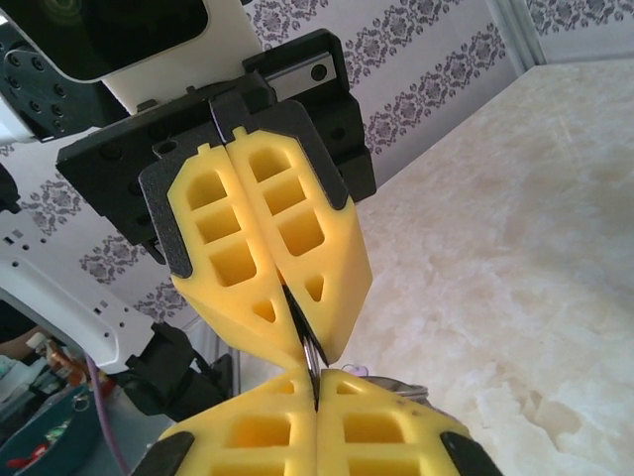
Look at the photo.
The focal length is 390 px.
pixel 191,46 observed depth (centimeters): 12
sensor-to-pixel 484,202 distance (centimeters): 50
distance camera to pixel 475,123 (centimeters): 69
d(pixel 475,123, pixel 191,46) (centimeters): 66
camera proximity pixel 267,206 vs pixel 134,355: pixel 267,206
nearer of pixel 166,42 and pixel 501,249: pixel 166,42
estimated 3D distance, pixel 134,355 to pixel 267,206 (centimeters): 40
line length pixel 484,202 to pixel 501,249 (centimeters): 10
